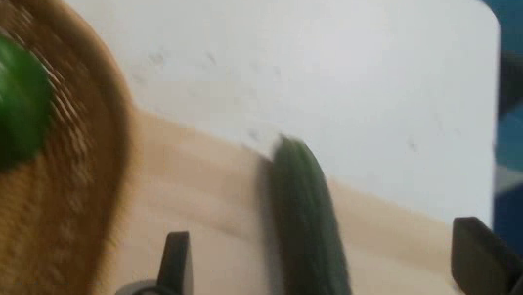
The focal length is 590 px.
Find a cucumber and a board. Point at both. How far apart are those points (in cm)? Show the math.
Cucumber: pixel (318, 285), depth: about 38.6 cm
Board: pixel (197, 183), depth: about 41.4 cm
Gap in the image plane: about 10.2 cm
Depth gap = 41.4 - 38.6 = 2.8 cm
Total distance = sqrt(gap in the image plane^2 + depth gap^2) = sqrt(10.2^2 + 2.8^2) = 10.6 cm
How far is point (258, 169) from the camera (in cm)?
43.8
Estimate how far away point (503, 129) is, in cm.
122.9
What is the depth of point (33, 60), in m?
0.33
